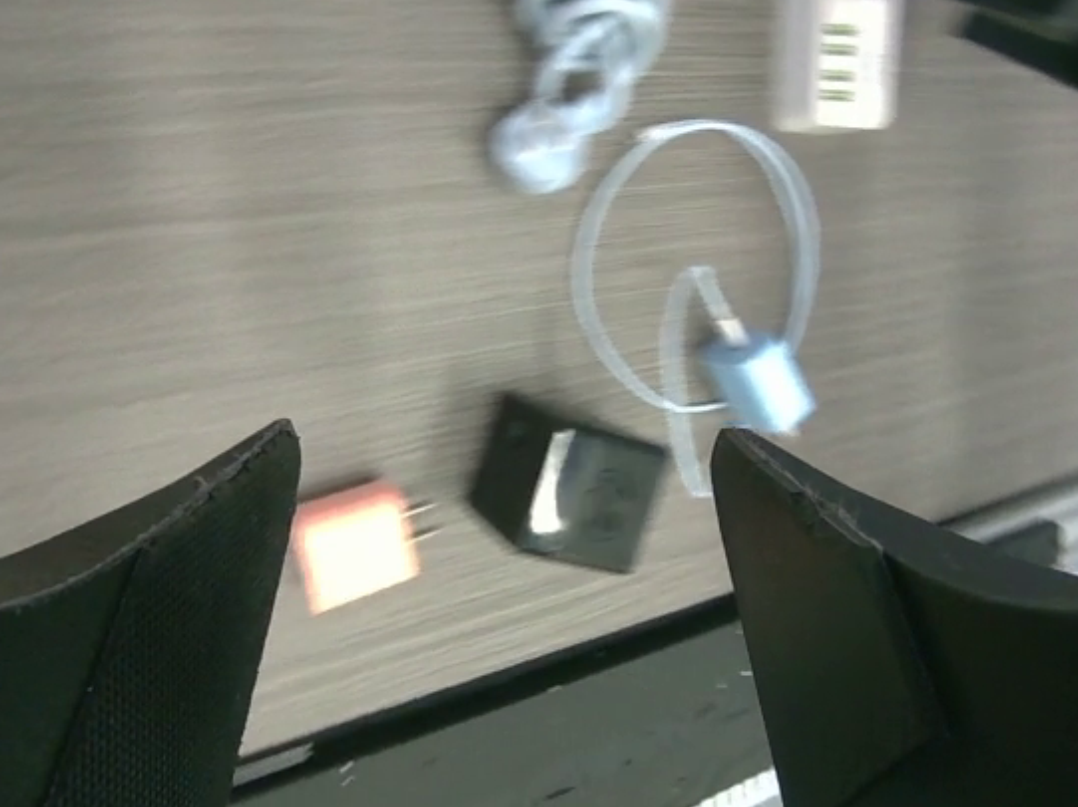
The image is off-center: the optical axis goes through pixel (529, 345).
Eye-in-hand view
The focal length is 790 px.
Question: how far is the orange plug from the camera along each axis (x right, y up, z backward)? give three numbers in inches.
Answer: (-2.8, -3.2, -12.3)

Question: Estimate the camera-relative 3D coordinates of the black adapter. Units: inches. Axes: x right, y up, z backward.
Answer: (0.6, -2.2, -12.4)

